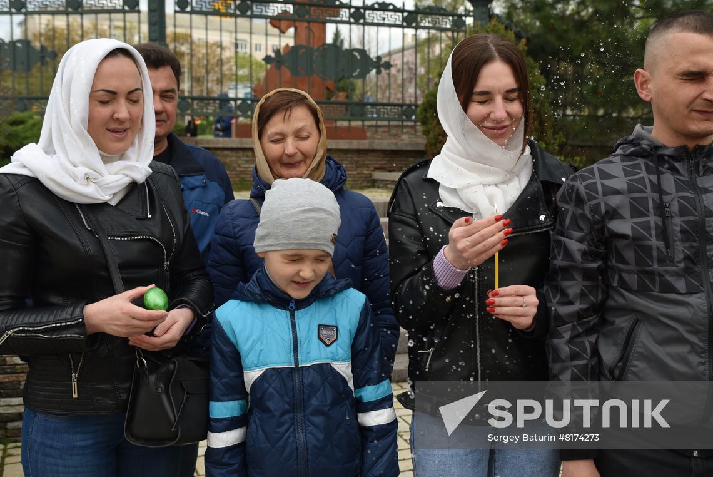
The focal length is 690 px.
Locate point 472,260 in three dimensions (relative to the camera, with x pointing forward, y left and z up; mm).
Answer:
(1851, -314, -60)

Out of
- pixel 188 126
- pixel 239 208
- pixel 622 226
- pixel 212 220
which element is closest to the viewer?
pixel 622 226

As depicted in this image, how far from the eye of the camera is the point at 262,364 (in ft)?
6.82

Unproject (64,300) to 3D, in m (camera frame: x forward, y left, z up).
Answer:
(2.03, 0.84, -0.18)

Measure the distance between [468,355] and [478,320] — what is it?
11 cm

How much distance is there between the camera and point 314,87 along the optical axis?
10312 millimetres

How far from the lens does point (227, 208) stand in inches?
99.2

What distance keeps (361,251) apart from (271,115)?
0.60 m

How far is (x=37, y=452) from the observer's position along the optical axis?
2.09m

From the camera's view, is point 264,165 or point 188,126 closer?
point 264,165

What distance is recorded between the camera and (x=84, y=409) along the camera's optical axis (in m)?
2.04

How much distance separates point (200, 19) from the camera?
42.2 metres

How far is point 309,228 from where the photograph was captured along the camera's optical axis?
6.87ft

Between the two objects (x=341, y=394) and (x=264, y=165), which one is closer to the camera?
(x=341, y=394)

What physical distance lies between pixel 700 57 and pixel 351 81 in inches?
351

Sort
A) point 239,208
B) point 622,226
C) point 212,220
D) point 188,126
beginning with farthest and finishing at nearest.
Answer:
point 188,126 → point 212,220 → point 239,208 → point 622,226

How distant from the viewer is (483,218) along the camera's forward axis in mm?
2067

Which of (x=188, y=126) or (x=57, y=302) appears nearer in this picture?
(x=57, y=302)

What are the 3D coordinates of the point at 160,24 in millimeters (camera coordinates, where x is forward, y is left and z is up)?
(9405, 2672, 2917)

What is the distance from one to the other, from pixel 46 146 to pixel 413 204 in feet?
3.73

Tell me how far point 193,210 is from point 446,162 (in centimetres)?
124

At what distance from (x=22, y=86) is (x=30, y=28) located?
20.1 meters

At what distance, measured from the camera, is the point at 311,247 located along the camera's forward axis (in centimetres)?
209
